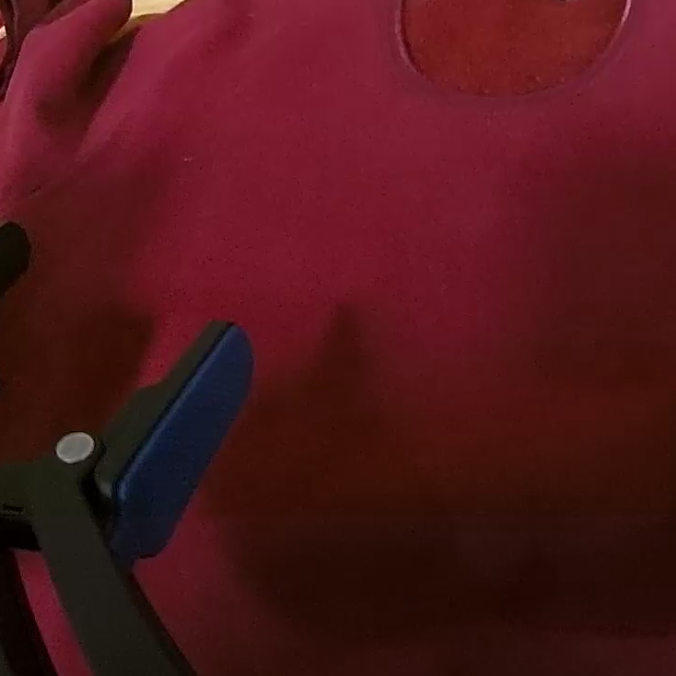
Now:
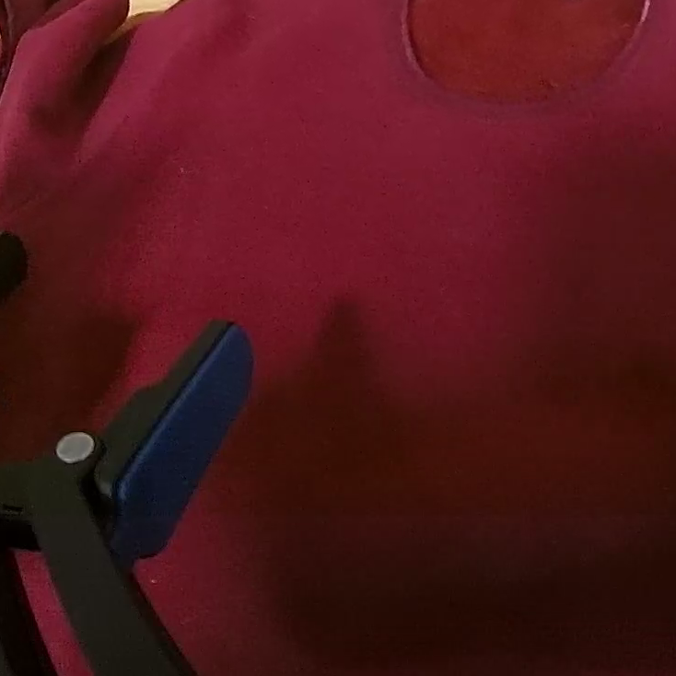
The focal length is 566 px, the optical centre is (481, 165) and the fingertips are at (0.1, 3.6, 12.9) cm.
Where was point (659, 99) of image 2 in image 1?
[639, 95]
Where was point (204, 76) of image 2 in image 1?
[206, 75]
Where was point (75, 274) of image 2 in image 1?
[77, 269]
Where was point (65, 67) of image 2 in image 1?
[70, 66]
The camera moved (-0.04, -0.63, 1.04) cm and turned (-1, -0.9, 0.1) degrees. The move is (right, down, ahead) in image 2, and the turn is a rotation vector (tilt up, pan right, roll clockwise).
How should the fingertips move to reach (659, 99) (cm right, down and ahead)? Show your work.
Match in image 1: (639, 95)
Lens distortion: small
With the camera's turn undone = (639, 95) rotated by (1, 0.9, -0.1) degrees = (649, 84)
Parallax in y = 84 - 99 = -15 px
Pixels from centre = 84 - 165 = -81 px
Depth = (focal length * move down - pixels from centre * move ahead) / parallax = (566 * (-0.63) - (-81) * 1.04) / (-15) = (-356.58 - (-84.24)) / (-15) = -272.34 / (-15) = 18.2 cm
Right of the camera: about 6.0 cm
Down from the camera: about -2.2 cm
From the fingertips = (right, down, depth) - fingertips = (6.0, -2.2, 18.2) - (0.1, 3.6, 12.9) = (5.9, -5.8, 5.3) cm
If I closed now, would that point be between the fingertips? no
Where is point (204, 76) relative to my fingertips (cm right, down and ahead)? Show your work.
Match in image 1: (206, 75)
Lens distortion: noticeable, but triangulation still works here
With the camera's turn undone = (206, 75) rotated by (1, 0.9, -0.1) degrees = (216, 66)
Parallax in x = 216 - 204 = 12 px
Pixels from centre = 216 - 481 = -265 px
Depth = (focal length * move right - pixels from centre * move ahead) / parallax = (566 * (-0.04) - (-265) * 1.04) / 12 = (-22.64 - (-275.6)) / 12 = 252.96 / 12 = 21.1 cm
Right of the camera: about -11.4 cm
Down from the camera: about -3.6 cm
From the fingertips = (right, down, depth) - fingertips = (-11.4, -3.6, 21.1) - (0.1, 3.6, 12.9) = (-11.5, -7.2, 8.2) cm
If I closed now, would that point be between the fingertips? no
